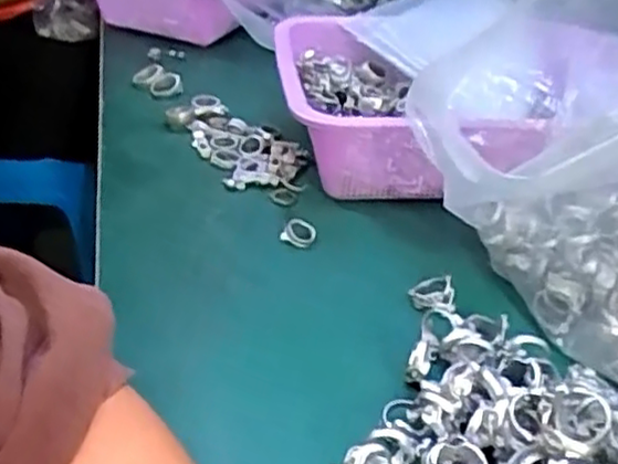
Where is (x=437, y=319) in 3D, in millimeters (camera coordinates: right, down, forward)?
(76, 52, 455)

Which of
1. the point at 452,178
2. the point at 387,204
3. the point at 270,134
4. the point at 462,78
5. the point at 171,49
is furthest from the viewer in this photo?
the point at 171,49

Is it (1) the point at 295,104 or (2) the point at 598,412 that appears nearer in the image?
(2) the point at 598,412

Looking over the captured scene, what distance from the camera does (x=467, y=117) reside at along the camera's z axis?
522 millimetres

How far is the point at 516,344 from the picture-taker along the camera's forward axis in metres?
0.43

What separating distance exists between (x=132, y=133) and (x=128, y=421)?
0.39 m

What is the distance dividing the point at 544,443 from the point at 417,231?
0.24 m

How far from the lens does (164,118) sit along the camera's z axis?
67.2 cm

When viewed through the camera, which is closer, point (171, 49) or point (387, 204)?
point (387, 204)

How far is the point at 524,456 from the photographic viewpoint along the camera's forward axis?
345mm

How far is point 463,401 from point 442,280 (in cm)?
10.4

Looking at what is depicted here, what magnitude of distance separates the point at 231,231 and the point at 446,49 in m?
0.22

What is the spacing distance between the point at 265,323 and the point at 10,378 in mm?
218

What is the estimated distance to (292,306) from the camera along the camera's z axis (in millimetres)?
477

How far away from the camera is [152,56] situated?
0.78 meters

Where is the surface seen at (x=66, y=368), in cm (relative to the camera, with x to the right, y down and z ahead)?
(-8.9, 5.0, 28.0)

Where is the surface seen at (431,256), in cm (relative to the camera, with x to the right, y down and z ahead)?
(8.2, 1.7, 51.5)

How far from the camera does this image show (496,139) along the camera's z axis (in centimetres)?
51.7

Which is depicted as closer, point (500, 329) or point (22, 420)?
point (22, 420)

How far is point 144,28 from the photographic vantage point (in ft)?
2.64

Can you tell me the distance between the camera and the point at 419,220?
0.56 metres

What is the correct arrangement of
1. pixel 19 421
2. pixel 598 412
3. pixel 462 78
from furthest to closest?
pixel 462 78 → pixel 598 412 → pixel 19 421

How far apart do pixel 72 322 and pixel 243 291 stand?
197 mm
